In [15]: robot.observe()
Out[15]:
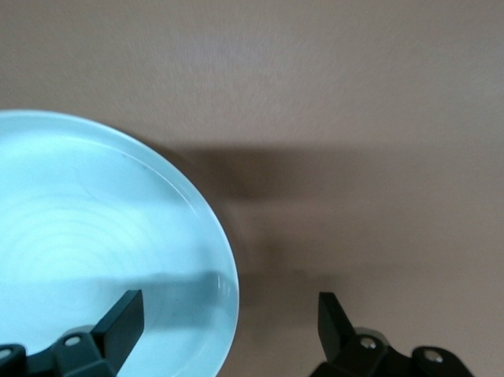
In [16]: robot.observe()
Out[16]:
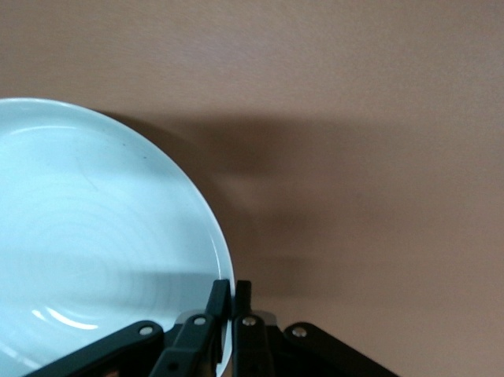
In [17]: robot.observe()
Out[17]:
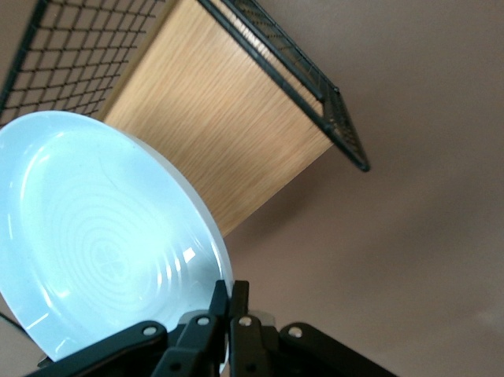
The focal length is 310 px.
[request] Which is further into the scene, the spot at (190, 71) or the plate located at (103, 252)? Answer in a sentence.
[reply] Comparing how far the spot at (190, 71) and the plate located at (103, 252) are from the camera, the farther is the spot at (190, 71).
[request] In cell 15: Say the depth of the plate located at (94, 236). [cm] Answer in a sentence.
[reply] From where the picture was taken, the plate located at (94, 236) is about 16.1cm away.
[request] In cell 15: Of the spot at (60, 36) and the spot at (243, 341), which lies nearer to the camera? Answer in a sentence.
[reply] Weighing the spot at (60, 36) against the spot at (243, 341) for camera distance, the nearer is the spot at (60, 36).
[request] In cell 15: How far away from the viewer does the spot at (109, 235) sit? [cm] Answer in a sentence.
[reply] The spot at (109, 235) is at a depth of 16.1cm.
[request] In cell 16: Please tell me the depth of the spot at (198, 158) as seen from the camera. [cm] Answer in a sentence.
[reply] From the lens, the spot at (198, 158) is about 16.3cm away.
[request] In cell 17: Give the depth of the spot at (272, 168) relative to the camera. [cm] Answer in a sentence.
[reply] The spot at (272, 168) has a depth from the camera of 25.1cm.
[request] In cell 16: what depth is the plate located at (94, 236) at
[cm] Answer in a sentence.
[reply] The camera's distance to the plate located at (94, 236) comes out to 17.1cm.
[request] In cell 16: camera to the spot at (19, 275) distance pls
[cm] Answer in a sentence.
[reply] By my estimate, the spot at (19, 275) is 17.5cm from the camera.
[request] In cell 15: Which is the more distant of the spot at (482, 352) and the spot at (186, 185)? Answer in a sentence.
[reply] Comparing how far the spot at (482, 352) and the spot at (186, 185) are from the camera, the farther is the spot at (482, 352).
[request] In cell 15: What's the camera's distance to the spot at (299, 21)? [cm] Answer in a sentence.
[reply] The spot at (299, 21) lies at roughly 14.8cm from the camera.
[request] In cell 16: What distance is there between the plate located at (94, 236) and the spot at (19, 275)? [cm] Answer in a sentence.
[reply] The vector from the plate located at (94, 236) to the spot at (19, 275) has a length of 5.1cm.
